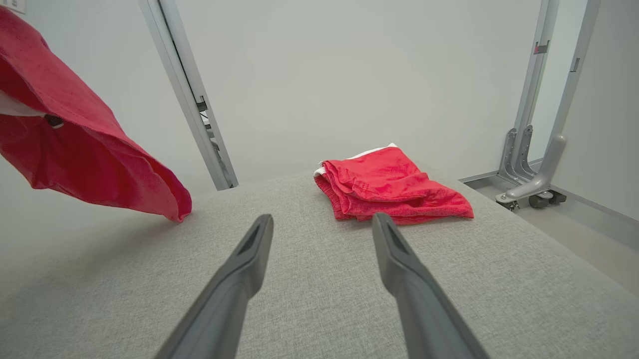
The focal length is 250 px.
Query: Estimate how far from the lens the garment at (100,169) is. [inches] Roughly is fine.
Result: 11 inches
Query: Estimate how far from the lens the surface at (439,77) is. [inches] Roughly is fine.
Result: 29 inches
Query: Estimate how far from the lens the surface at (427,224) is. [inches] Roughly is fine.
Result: 11 inches
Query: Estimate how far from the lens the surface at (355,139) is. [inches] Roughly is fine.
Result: 30 inches
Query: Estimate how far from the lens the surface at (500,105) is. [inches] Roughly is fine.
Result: 32 inches
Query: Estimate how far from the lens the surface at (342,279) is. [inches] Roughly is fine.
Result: 9 inches
